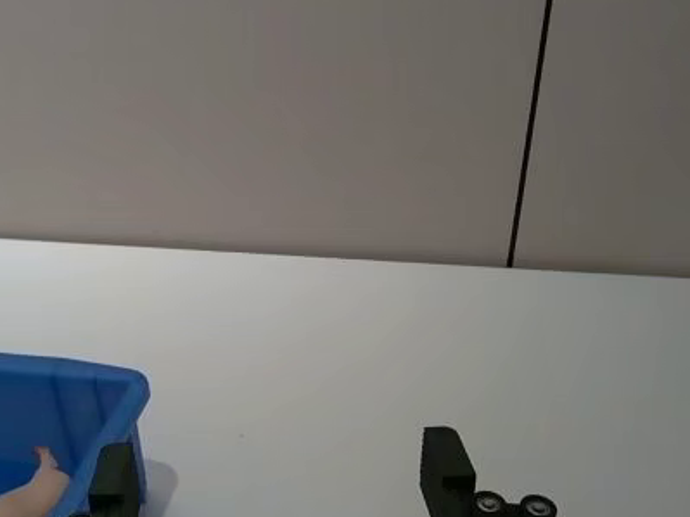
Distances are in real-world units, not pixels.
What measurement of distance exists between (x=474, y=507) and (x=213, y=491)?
23.8cm

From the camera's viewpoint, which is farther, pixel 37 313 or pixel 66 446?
pixel 37 313

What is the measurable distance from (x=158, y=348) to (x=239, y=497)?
0.146 metres

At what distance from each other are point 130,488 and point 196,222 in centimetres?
43.8

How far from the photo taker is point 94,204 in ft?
1.909

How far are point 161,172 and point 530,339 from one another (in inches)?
12.45

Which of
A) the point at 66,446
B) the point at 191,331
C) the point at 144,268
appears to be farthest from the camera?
the point at 144,268

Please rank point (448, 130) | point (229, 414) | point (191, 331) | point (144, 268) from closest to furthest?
point (229, 414) < point (191, 331) < point (448, 130) < point (144, 268)

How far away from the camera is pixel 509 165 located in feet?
1.723

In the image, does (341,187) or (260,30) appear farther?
(341,187)

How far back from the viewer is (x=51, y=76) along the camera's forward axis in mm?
528

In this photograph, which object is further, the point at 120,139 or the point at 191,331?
the point at 120,139

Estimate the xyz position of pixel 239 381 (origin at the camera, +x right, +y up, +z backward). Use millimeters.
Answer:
(-69, -80, -437)

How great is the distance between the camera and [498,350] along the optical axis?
469mm

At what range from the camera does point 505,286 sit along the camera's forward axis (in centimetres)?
53.4

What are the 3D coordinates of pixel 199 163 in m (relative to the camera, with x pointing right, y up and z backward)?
(-0.120, 0.078, -0.553)

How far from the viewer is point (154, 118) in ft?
1.762

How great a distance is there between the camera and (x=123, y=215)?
0.584 metres

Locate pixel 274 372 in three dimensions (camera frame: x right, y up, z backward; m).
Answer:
(-0.047, -0.075, -0.444)

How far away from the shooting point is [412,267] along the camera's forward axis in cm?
55.5

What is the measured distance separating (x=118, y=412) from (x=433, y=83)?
326 mm

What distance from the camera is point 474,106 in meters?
0.507

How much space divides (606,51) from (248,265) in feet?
0.986
